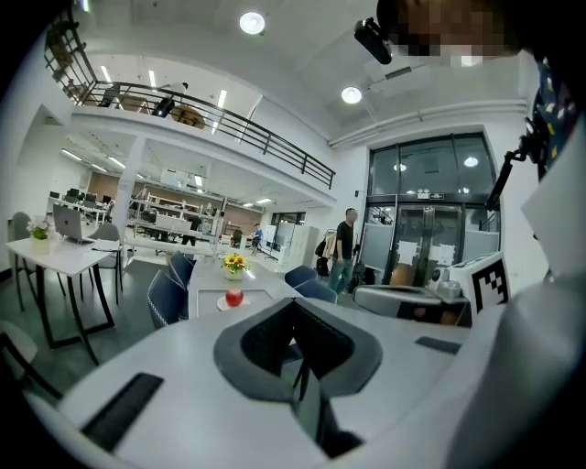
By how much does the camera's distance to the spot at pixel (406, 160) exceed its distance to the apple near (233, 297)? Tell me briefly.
by 2.53 metres
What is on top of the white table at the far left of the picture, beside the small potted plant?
It is an open laptop.
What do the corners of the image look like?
Dark, with a rounded fisheye border.
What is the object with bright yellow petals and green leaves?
It is a small bunch of yellow flowers in a pot or vase.
